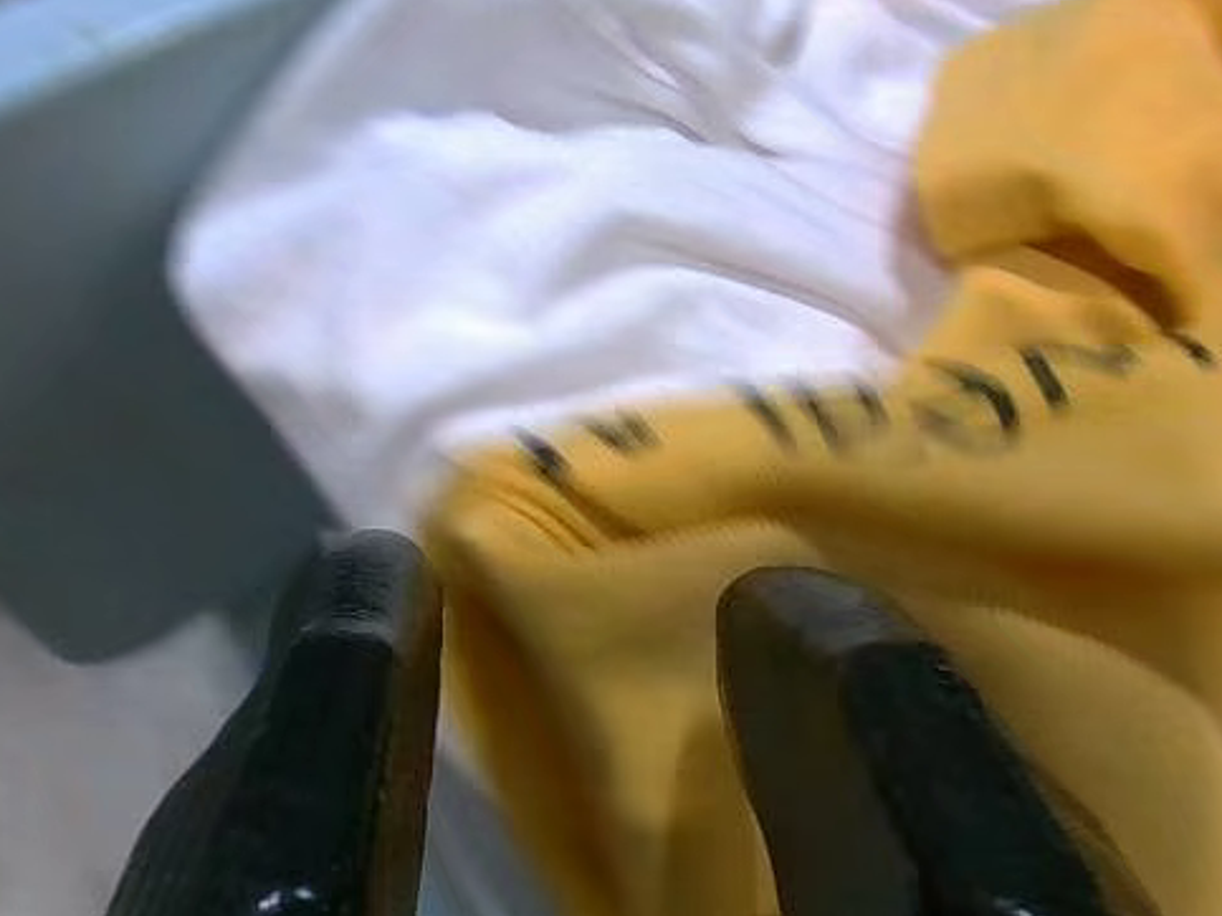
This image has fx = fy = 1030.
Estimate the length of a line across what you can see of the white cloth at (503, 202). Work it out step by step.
True size ≈ 18.3 cm
Endpoints: (184, 308), (938, 58)
Size in the image = √((938 - 184)² + (308 - 58)²) = 794 px
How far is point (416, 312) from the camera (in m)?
0.203
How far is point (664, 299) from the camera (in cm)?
19.6
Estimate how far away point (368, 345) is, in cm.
20.2
